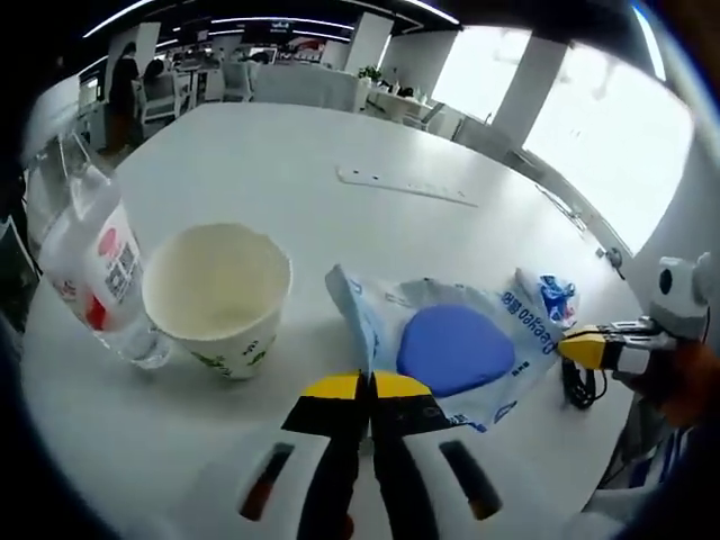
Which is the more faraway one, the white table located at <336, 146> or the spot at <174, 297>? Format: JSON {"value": "white table located at <336, 146>"}
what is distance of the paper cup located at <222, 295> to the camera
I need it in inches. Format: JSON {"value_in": 5}
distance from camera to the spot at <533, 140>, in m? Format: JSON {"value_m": 1.95}
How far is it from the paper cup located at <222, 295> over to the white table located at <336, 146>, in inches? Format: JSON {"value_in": 17}
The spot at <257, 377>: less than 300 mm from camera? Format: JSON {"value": true}
